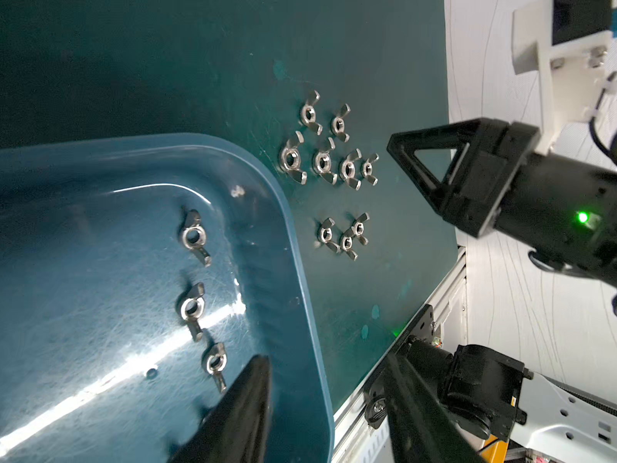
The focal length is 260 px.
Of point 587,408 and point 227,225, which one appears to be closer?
point 227,225

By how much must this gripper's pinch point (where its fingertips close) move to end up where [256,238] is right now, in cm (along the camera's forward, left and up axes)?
(7.7, 4.1, 4.4)

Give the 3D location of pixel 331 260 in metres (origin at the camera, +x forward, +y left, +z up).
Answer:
(0.268, -0.025, -0.028)

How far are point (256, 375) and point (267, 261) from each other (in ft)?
0.31

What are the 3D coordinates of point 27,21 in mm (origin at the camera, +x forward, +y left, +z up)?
(125, 125, 88)

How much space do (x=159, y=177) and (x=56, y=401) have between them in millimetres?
117

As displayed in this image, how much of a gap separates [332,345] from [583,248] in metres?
0.22

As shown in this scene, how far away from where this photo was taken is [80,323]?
0.476 feet

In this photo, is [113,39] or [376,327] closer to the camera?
[113,39]

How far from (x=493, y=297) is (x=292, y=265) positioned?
0.58 meters

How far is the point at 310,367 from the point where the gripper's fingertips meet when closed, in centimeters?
9.4

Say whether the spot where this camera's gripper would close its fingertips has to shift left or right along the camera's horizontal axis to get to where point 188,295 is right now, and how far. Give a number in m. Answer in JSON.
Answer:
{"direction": "left", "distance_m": 0.085}

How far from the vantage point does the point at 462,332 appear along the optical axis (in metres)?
0.58

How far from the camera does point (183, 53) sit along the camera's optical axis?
6.53 inches

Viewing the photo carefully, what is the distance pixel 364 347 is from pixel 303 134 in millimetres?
246

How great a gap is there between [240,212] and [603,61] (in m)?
0.23

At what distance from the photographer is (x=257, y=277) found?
0.19m

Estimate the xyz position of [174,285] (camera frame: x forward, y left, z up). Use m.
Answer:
(0.172, 0.083, -0.032)

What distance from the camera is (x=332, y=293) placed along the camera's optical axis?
27.4cm

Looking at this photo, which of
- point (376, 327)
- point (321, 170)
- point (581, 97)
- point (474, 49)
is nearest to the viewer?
point (581, 97)

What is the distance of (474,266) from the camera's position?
1.804 feet

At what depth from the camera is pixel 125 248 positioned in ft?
0.51

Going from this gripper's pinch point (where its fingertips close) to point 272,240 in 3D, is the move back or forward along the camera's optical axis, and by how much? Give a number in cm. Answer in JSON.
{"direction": "forward", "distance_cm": 6.6}

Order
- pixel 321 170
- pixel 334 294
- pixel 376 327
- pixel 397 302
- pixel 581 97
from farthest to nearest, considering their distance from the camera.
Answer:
pixel 397 302
pixel 376 327
pixel 334 294
pixel 321 170
pixel 581 97

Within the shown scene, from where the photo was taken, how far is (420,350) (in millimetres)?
374

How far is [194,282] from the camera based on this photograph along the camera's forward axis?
0.18 meters

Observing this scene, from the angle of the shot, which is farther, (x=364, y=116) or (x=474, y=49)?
(x=474, y=49)
